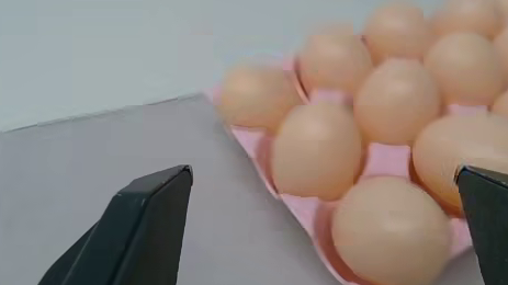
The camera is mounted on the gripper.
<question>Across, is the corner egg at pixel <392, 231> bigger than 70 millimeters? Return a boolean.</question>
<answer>false</answer>
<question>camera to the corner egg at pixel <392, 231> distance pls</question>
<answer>150 millimeters, roughly.</answer>
